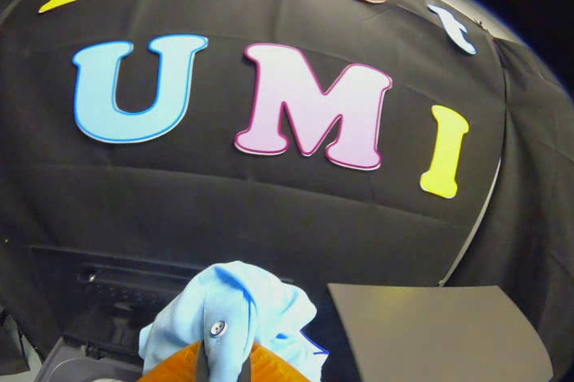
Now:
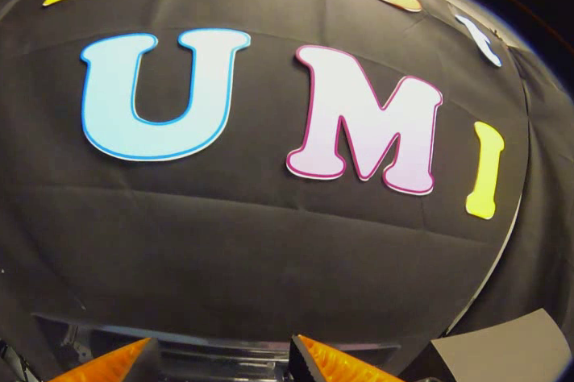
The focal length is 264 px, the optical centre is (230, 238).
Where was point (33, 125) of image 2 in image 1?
[35, 116]
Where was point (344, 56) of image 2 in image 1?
[290, 51]
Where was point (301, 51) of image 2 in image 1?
[250, 49]
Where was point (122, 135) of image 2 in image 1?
[105, 123]
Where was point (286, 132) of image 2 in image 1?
[236, 117]
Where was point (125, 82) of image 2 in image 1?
[107, 81]
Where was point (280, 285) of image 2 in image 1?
[237, 247]
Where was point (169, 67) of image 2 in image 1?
[142, 68]
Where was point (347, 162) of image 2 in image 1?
[290, 140]
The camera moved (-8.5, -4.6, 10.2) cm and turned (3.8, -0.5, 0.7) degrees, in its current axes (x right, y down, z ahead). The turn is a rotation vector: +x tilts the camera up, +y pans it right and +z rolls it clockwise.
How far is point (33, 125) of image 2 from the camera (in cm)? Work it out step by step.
In image 1: (35, 116)
Lens distortion: too large to triangulate
Estimated depth ~ 38.6 cm
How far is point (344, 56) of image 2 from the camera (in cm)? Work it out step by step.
In image 1: (290, 51)
Lens distortion: too large to triangulate
Estimated depth ~ 34.3 cm
